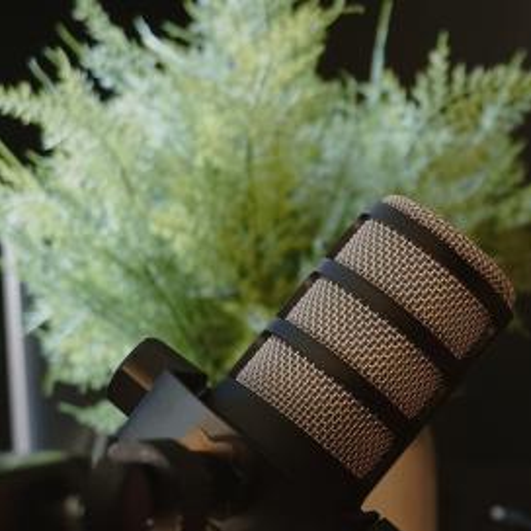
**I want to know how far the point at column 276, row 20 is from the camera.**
1154 millimeters

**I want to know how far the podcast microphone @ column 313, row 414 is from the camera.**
892 millimeters

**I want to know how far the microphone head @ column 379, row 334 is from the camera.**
914 millimeters

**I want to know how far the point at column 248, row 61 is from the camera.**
1148 millimeters

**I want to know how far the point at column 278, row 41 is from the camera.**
1146 millimeters

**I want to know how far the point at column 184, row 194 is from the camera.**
1153 millimeters

